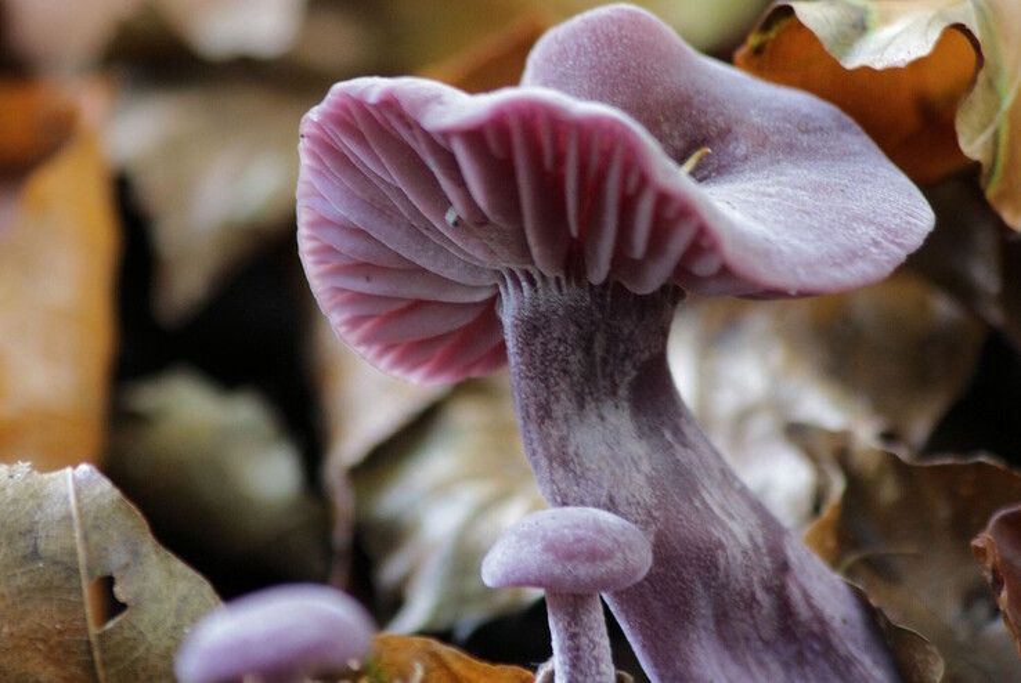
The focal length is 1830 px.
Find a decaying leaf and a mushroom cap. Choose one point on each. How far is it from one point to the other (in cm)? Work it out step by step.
Decaying leaf: at (819, 376), depth ≈ 16.4 cm
Mushroom cap: at (569, 552), depth ≈ 11.0 cm
Offset in the image plane ≈ 2.6 cm
Depth offset = 16.4 - 11.0 = 5.4 cm
Total distance = √(offset in the image plane² + depth offset²) = √(2.6² + 5.4²) = 6.0 cm
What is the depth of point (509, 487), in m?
0.16
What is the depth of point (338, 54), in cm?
21.6
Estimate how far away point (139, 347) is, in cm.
19.2
